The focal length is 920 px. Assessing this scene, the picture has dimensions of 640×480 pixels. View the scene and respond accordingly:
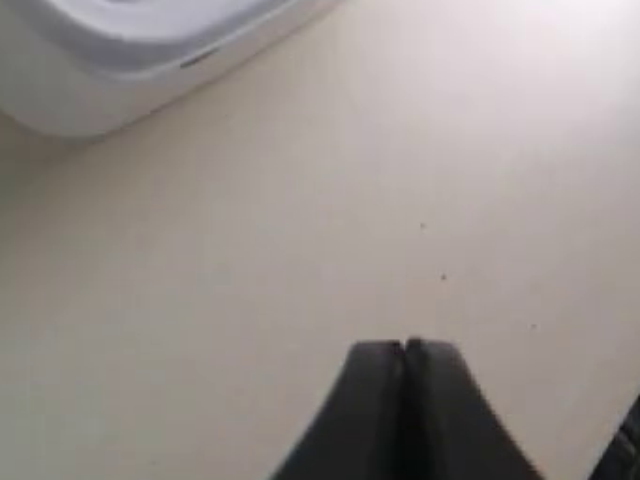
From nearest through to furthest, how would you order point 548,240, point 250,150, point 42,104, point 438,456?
point 438,456 < point 42,104 < point 250,150 < point 548,240

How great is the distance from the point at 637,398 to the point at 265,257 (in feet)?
0.498

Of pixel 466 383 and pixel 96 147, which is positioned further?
pixel 96 147

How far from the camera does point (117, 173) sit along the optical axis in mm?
267

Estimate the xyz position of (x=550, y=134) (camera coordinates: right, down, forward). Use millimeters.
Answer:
(89, -41, 350)

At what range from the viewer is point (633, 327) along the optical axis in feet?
1.092

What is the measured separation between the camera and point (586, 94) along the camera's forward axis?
0.367 metres

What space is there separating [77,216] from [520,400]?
0.487 feet

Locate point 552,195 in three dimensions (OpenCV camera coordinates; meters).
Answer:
(0.087, -0.016, 0.338)

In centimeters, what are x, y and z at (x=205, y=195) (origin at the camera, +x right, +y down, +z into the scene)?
(-3.4, -1.3, 27.6)

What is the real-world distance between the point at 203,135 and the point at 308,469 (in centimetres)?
20.6

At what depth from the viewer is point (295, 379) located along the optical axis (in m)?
0.268

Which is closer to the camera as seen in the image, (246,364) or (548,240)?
(246,364)

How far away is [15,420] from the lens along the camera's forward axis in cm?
23.4

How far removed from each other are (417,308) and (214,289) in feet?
0.219

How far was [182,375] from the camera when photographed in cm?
25.5

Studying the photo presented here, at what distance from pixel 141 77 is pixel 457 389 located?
13.7 centimetres

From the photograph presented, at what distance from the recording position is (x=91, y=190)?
0.262m

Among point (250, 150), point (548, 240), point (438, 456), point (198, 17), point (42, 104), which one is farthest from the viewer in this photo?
point (548, 240)

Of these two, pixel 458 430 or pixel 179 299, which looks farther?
pixel 179 299

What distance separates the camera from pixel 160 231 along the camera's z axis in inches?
10.47

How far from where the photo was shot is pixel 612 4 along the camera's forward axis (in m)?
0.398

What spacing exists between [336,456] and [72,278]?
176 millimetres
